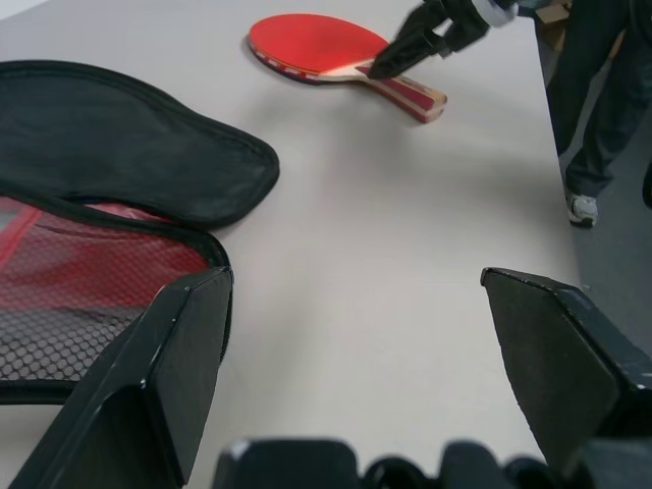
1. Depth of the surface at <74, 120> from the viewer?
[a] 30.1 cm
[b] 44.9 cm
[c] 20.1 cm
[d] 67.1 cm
a
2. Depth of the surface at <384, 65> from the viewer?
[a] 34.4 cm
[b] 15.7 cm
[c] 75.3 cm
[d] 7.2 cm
a
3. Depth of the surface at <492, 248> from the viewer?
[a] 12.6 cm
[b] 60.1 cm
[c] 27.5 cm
c
